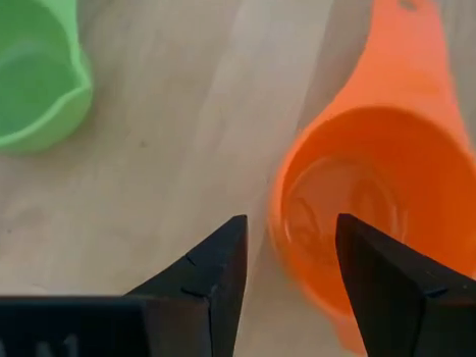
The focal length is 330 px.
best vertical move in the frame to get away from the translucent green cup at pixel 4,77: down
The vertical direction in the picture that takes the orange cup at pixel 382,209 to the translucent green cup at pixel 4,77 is up.
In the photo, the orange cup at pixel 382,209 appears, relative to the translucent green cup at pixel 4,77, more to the right.
